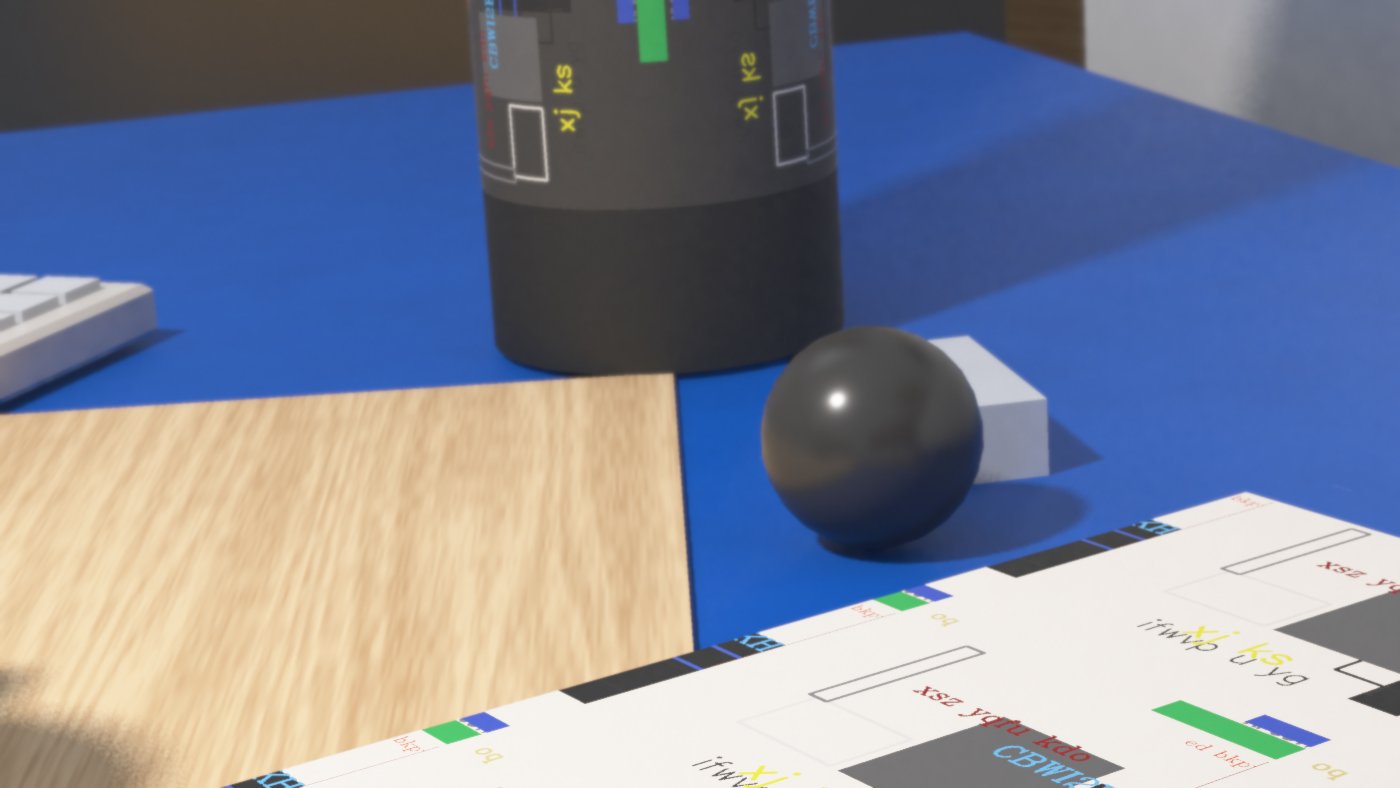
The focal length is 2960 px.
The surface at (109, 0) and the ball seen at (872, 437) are 121.9 inches apart.
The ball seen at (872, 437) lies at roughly 21.6 inches from the camera.
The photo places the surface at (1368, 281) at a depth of 29.9 inches.
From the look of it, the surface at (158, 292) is 32.7 inches from the camera.
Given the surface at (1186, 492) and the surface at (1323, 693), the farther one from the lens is the surface at (1186, 492).
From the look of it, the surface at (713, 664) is 16.8 inches from the camera.
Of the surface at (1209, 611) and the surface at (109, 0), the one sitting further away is the surface at (109, 0).
